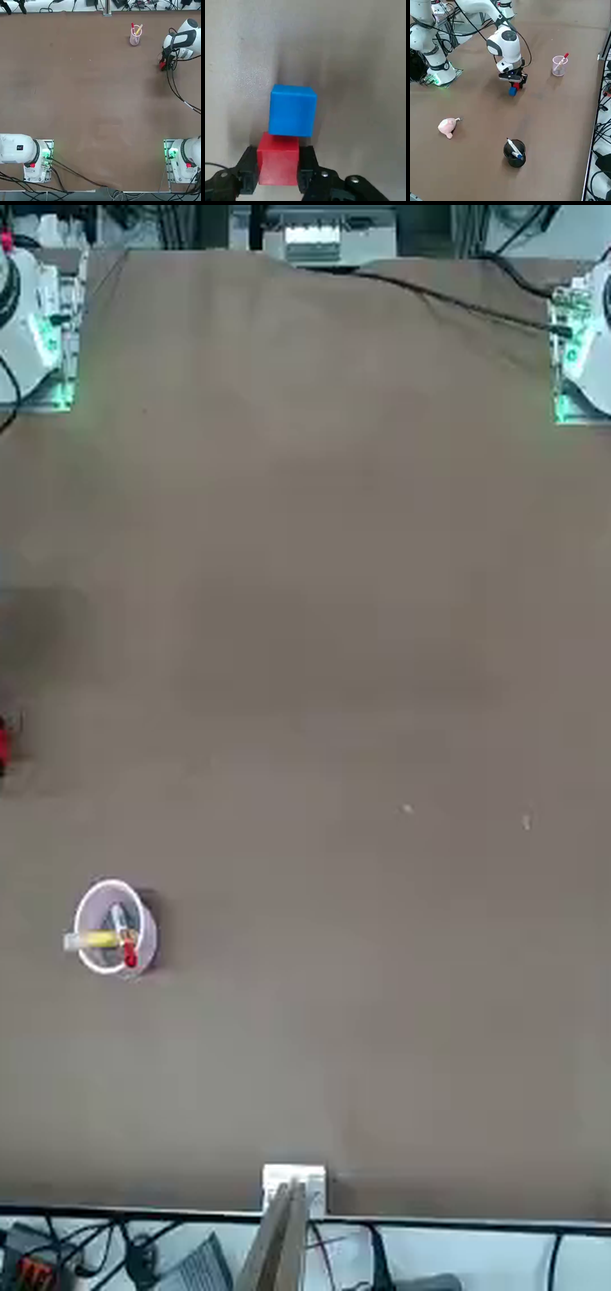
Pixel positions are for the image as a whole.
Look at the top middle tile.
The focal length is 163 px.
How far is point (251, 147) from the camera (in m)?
0.143
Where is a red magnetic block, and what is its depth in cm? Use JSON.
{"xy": [278, 165], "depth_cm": 12.6}
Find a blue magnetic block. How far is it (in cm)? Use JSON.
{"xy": [291, 111], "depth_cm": 12.6}
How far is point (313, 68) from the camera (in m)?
0.151
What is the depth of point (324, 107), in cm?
16.0
